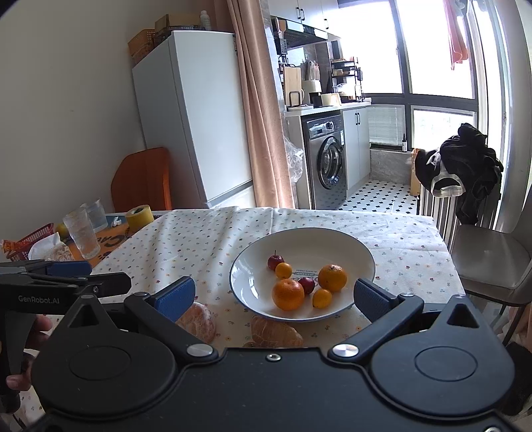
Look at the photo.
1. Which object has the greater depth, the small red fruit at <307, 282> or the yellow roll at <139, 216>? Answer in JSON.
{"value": "yellow roll"}
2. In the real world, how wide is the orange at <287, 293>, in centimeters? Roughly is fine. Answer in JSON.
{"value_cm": 4}
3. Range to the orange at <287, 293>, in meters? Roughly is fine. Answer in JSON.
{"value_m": 0.30}
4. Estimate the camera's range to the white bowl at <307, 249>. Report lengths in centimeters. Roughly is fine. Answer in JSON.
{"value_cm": 42}
